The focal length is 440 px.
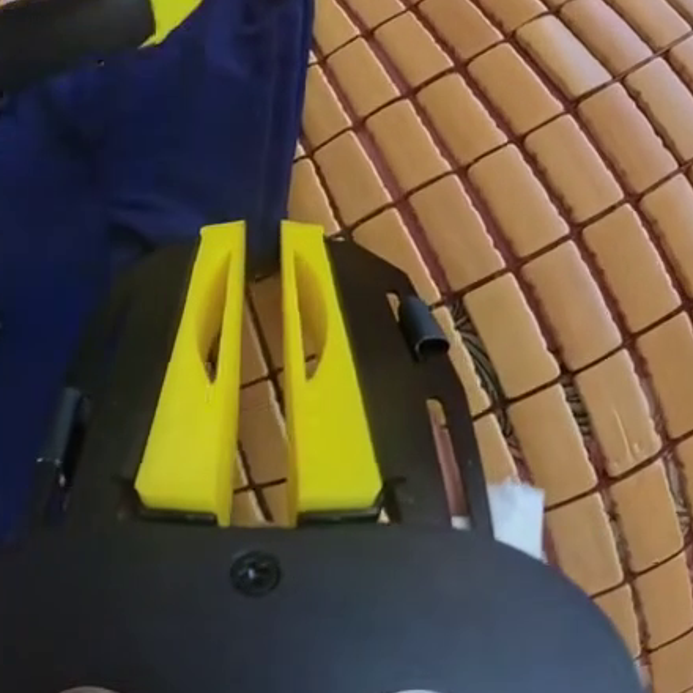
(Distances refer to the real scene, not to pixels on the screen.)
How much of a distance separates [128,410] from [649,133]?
167 mm

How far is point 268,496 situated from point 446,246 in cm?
10.9

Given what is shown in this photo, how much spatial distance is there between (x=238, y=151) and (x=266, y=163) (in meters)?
0.02

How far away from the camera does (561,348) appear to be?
0.13 meters

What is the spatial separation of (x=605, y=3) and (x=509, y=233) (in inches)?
3.91

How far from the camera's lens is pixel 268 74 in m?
0.16

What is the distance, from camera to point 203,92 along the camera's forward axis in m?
0.17

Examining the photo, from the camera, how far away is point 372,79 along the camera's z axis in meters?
0.15

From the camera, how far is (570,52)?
0.413ft

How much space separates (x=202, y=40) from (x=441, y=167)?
133 mm

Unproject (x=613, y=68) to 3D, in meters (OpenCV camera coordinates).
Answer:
(0.100, -0.087, 0.122)

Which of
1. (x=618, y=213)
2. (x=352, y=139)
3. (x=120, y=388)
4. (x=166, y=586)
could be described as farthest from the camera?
(x=352, y=139)

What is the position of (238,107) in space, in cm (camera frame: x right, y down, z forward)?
(-4.4, -10.0, 16.3)

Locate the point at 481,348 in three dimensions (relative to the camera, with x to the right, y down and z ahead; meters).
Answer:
(0.043, 0.002, 0.142)

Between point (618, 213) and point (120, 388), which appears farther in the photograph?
point (618, 213)

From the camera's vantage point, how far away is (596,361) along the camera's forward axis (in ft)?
0.43

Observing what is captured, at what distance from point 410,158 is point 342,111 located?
35 millimetres

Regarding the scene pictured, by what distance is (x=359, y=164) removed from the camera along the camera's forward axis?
0.15 m

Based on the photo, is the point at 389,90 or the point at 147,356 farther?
the point at 389,90

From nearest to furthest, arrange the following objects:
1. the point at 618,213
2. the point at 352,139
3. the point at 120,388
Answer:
the point at 120,388, the point at 618,213, the point at 352,139

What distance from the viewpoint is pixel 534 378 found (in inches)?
5.37

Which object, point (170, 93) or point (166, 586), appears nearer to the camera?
point (166, 586)

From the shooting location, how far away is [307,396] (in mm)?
77
